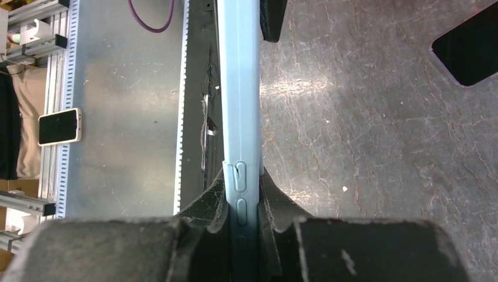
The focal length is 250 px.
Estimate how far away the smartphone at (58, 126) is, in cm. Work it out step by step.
Physical span ~ 8.1 cm
Edges: (57, 112), (61, 143)
Span in the image = sqrt((61 - 57)**2 + (143 - 112)**2) = 31 px
Distance = focal length * physical span / span in the image = 250 * 8.1 / 31 = 65.3 cm
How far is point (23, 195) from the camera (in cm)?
70.0
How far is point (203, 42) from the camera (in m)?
0.47
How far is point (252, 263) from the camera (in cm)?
9.5
